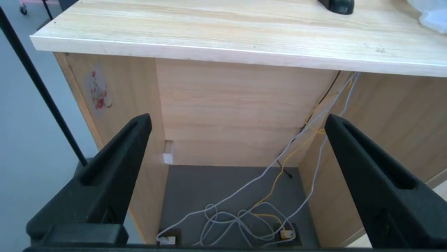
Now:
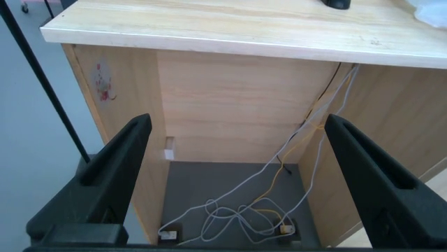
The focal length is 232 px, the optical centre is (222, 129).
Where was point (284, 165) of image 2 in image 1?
[284, 169]
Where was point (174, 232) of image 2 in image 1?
[173, 238]
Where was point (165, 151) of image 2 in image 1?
[164, 155]
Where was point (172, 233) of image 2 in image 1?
[171, 238]
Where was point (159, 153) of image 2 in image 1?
[158, 157]
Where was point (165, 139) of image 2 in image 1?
[164, 143]
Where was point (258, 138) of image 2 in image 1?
[258, 142]
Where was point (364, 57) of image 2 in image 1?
[369, 66]
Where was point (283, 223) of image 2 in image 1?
[283, 228]
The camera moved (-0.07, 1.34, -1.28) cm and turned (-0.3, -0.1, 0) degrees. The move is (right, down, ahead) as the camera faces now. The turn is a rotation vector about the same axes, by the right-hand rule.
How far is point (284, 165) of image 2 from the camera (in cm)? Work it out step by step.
Match in image 1: (284, 169)
Lens distortion: small
With the camera's turn undone = (284, 169) rotated by (0.3, 0.1, 0) degrees = (284, 168)
Shift in y = 168 - 165 = 3 px, too small to triangulate
Depth ~ 130.7 cm
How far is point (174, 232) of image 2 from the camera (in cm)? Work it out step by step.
Match in image 1: (173, 238)
Lens distortion: small
With the camera's turn undone = (173, 238) rotated by (0.3, 0.1, 0) degrees = (174, 236)
Shift in y = 236 - 232 = 4 px, too small to triangulate
Depth ~ 103.4 cm
